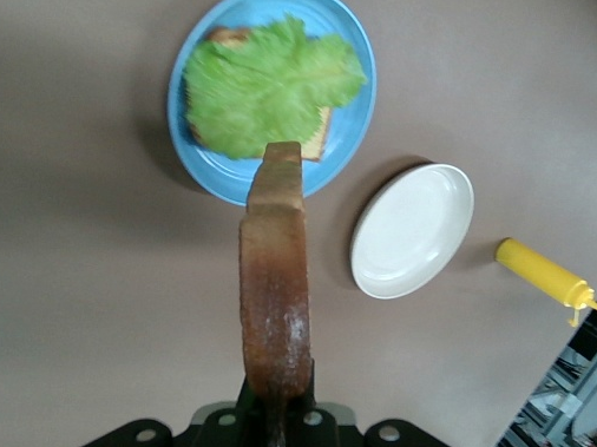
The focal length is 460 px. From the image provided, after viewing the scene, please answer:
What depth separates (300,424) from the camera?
4.61 inches

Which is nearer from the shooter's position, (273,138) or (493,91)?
(273,138)

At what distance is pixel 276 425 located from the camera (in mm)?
130

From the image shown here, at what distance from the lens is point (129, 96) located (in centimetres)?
35.8

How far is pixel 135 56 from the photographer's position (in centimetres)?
34.5

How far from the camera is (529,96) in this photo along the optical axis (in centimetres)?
61.7

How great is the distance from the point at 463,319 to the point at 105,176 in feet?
2.261

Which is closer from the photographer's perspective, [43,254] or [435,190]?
[43,254]

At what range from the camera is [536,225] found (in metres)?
0.815

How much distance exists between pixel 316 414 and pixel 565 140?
76.3 centimetres

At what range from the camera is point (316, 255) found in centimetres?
55.4

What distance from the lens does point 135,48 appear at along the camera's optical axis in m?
0.343

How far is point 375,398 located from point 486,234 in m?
0.346

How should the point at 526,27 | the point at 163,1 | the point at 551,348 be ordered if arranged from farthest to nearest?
the point at 551,348, the point at 526,27, the point at 163,1

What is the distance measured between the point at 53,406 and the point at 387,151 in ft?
1.460

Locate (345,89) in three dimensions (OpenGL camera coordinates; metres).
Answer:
(0.042, 0.120, -0.403)

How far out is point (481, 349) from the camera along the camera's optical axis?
3.153ft

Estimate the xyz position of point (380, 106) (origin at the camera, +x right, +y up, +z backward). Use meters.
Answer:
(0.089, 0.127, -0.491)

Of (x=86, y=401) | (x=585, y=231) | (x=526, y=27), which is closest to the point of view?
(x=86, y=401)

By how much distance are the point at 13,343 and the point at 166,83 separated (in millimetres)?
268

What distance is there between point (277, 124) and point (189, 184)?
10.2 cm

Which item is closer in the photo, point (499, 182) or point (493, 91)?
point (493, 91)

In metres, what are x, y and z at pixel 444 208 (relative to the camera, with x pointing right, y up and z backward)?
(0.201, 0.021, -0.626)
